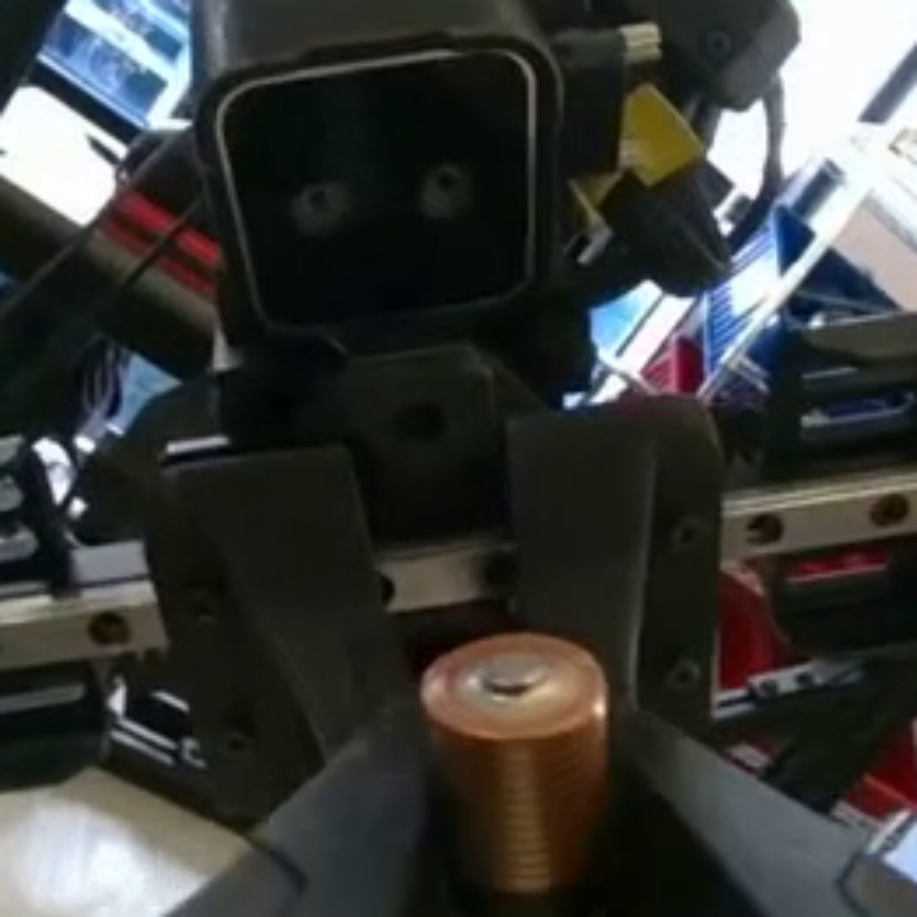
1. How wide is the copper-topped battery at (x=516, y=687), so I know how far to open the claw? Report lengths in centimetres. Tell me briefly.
The copper-topped battery at (x=516, y=687) is approximately 1.2 centimetres in width.
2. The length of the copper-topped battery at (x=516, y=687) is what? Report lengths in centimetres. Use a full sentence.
The longest side of the copper-topped battery at (x=516, y=687) is approximately 2.0 centimetres.
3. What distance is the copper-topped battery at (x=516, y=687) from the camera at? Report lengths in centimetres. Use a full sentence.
The distance from the camera to the copper-topped battery at (x=516, y=687) comes out to 8.8 centimetres.
